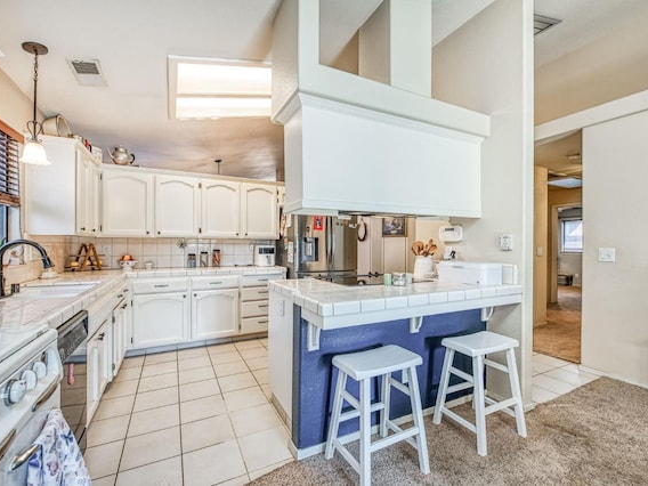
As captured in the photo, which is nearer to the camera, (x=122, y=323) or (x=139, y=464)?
(x=139, y=464)

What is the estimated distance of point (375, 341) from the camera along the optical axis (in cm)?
205

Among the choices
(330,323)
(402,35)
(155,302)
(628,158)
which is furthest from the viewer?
(155,302)

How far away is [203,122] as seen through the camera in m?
3.46

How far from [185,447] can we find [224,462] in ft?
0.96

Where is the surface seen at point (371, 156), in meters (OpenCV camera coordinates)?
(0.30, -0.55, 2.08)

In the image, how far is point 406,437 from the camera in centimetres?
168

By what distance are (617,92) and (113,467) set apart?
5.13 metres

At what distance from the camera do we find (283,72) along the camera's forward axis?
1.99 metres

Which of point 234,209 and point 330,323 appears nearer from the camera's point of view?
point 330,323

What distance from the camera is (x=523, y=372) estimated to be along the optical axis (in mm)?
2295

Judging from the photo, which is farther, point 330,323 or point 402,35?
point 402,35

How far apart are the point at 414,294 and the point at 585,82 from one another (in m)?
3.44

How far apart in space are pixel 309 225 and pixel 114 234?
2183mm

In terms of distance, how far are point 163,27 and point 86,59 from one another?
0.72 meters

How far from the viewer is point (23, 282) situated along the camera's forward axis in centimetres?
246

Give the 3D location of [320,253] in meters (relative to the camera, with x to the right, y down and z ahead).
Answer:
(-0.05, 0.13, 3.97)

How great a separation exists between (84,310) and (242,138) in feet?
9.23

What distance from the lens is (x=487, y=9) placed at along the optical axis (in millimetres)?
2487

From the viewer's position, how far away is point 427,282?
243cm

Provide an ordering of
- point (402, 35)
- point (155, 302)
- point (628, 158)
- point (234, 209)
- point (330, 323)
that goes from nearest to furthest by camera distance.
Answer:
point (330, 323), point (402, 35), point (628, 158), point (155, 302), point (234, 209)

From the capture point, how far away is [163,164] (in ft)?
17.0

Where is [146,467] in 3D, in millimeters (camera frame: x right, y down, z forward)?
(-958, 1210, 1739)
